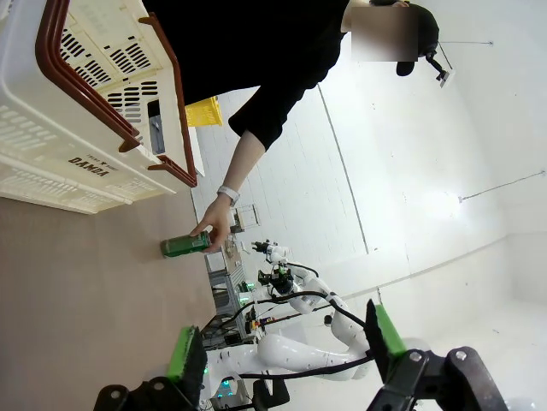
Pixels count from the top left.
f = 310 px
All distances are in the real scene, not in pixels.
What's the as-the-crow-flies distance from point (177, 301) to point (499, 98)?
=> about 4.68 meters
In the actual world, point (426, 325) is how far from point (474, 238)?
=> about 1.48 meters
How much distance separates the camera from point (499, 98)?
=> about 3.38 meters
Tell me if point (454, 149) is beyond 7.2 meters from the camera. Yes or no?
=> no
